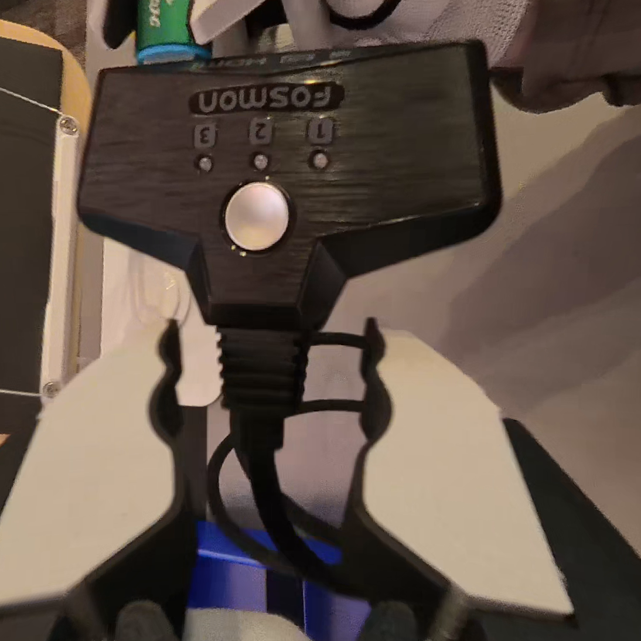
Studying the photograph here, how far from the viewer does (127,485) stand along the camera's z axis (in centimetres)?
7.1

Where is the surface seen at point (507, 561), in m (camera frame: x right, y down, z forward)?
(0.025, 0.034, 0.066)

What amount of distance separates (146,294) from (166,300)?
0.029 metres

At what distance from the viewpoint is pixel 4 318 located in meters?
0.315

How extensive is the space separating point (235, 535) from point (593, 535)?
0.881 ft

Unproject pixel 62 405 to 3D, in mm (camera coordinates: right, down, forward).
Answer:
(-51, 17, 87)

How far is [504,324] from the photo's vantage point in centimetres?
39.0

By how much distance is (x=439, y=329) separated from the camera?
40.6 cm

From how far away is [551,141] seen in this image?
0.398 meters

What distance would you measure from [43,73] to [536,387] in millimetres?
437

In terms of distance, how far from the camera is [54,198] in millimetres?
329

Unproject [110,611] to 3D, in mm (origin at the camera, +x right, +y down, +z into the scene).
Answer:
(-29, 40, 59)

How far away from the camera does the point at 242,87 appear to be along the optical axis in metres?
0.109

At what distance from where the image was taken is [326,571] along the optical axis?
0.410 ft

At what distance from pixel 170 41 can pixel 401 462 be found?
10.6 cm

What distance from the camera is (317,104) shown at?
106mm
